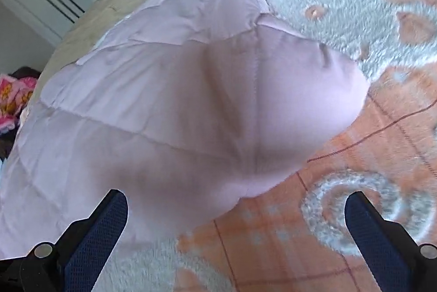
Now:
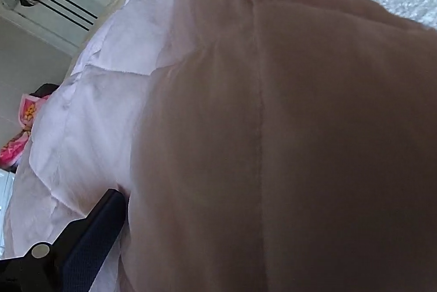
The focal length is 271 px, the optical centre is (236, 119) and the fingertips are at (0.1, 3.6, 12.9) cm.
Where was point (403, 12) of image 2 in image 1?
[329, 34]
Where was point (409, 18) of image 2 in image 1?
[332, 37]
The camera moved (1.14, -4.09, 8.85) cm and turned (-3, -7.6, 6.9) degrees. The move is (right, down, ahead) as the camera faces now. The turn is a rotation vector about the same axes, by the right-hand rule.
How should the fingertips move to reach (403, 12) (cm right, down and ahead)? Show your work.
Match in image 1: (329, 34)
Lens distortion: too large to triangulate
Depth ≈ 11.5 cm
Right of the camera ≈ 8.8 cm
Down from the camera ≈ -5.6 cm
From the fingertips = (right, down, depth) - fingertips = (8.8, -5.6, 11.5) - (0.1, 3.6, 12.9) = (8.7, -9.2, -1.4) cm
Is that point where the fingertips would close? no
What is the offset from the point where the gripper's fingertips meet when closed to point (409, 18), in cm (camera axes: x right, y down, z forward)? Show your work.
Match in image 1: (332, 37)
Lens distortion: too large to triangulate
Depth ≈ 11.1 cm
Right of the camera ≈ 8.9 cm
Down from the camera ≈ -5.2 cm
From the fingertips = (right, down, depth) - fingertips = (8.9, -5.2, 11.1) - (0.1, 3.6, 12.9) = (8.8, -8.8, -1.8) cm
Is that point where the fingertips would close? no
